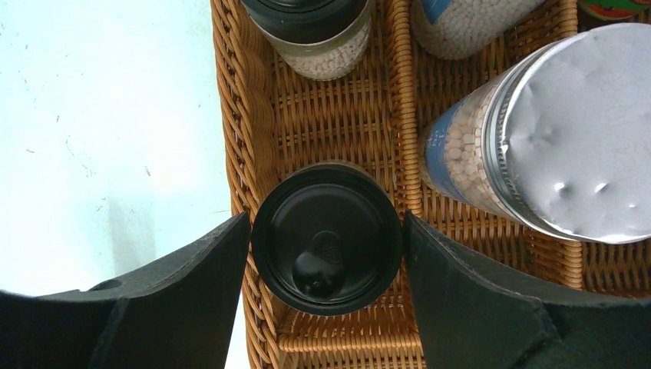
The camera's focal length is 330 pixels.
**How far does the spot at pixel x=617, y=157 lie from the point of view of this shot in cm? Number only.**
8.3

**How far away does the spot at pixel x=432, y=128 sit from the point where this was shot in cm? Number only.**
18.6

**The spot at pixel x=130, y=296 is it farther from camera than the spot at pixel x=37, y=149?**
no

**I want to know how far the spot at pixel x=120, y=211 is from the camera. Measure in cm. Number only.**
26.9

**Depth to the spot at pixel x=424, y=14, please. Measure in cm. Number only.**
19.2

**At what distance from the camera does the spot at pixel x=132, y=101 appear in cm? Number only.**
26.2

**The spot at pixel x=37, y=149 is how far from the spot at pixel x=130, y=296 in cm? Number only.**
29.8

